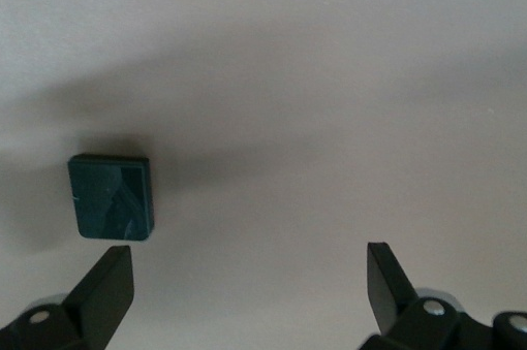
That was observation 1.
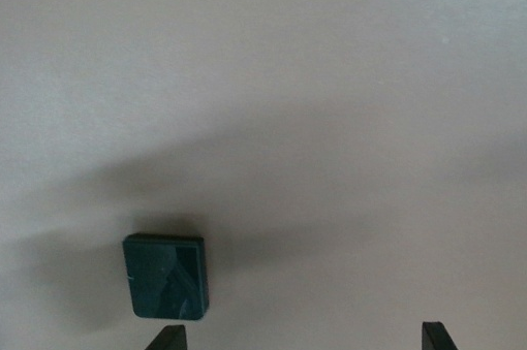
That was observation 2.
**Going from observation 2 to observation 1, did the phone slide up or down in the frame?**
up

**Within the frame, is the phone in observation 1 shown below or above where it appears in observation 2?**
above

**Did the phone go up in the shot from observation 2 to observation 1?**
yes

